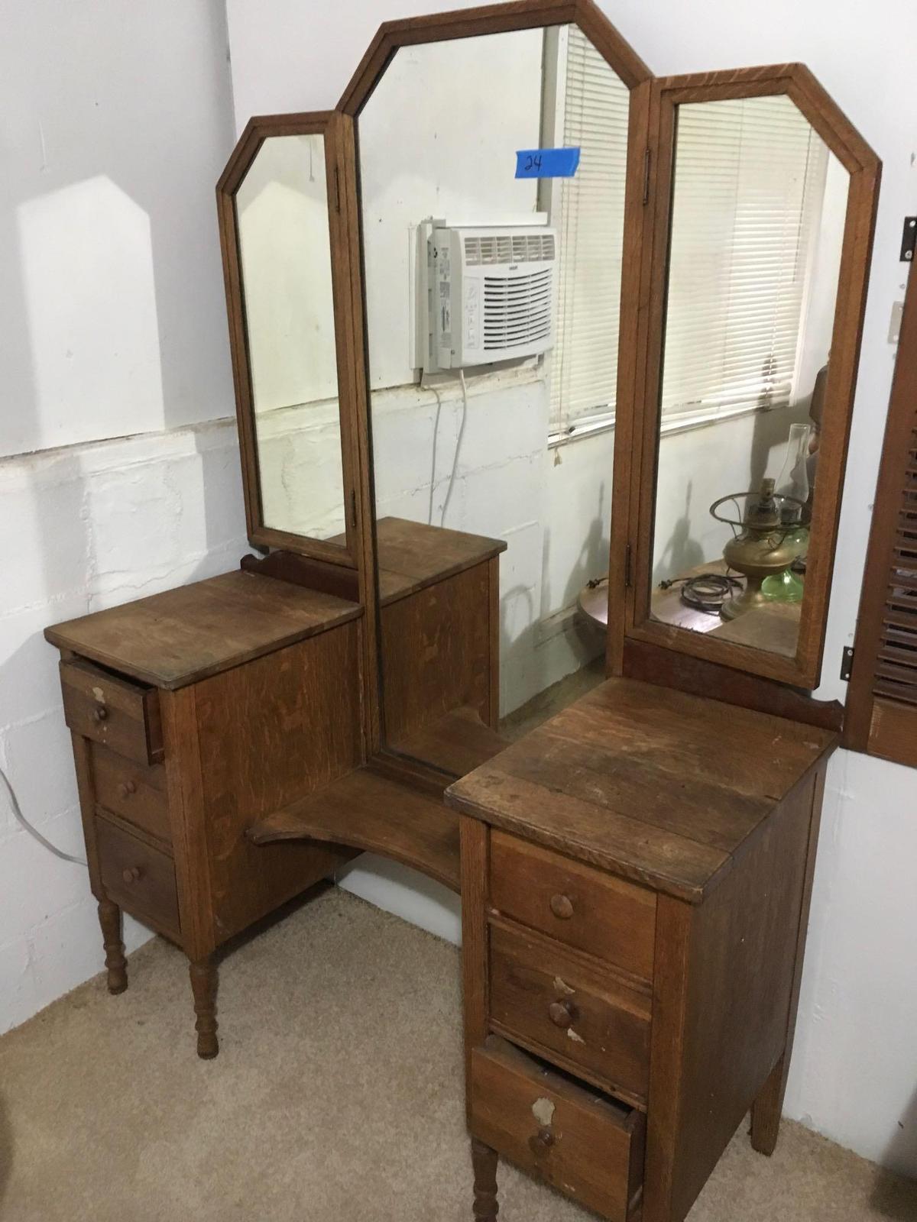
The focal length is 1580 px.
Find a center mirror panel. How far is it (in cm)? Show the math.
Location: (492, 374)
Endpoints: (468, 765), (510, 32)
Size in the image = √((510 - 468)² + (765 - 32)²) = 734 px
Real size ≈ 115.0 cm
Distance from the camera = focal length · real size / size in the image = 1580 · 115.0 / 734 = 247.5 cm
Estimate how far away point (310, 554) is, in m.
2.811
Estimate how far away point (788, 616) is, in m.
2.272
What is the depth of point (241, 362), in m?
2.817
